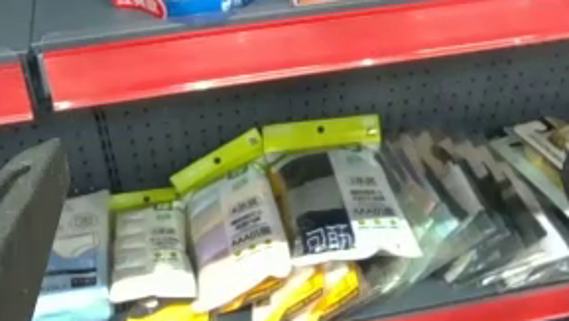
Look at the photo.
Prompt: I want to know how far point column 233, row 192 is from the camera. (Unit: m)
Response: Relative to the camera, point column 233, row 192 sits at a depth of 0.805 metres.

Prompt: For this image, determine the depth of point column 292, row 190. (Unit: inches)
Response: The depth of point column 292, row 190 is 31.1 inches.

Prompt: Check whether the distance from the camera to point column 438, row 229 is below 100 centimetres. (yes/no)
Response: Yes

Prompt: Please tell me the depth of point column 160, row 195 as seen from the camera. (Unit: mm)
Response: The camera is separated from point column 160, row 195 by 878 millimetres.

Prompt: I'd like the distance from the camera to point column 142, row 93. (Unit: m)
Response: Point column 142, row 93 is at a depth of 0.445 metres.

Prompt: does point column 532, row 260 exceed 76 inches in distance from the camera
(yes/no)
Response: No

